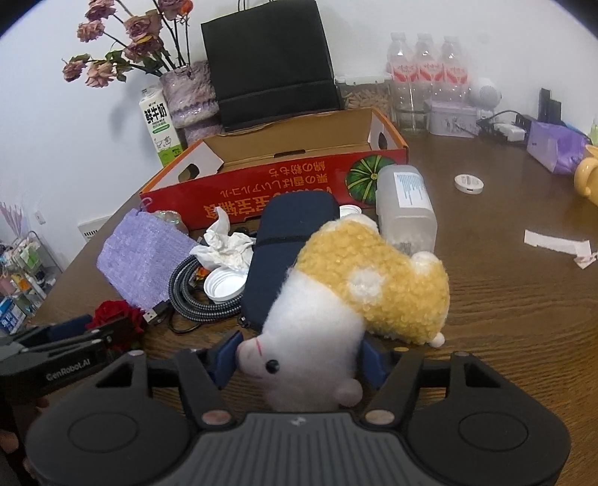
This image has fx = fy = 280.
distance camera the black paper bag near x=268, y=63
Measure in m.

0.449

What is the Euclidean distance between the milk carton near x=158, y=125 and the black paper bag near x=268, y=63 (m)?

0.330

How far into the scene is the milk carton near x=158, y=125, counting from the camera (m)?

0.578

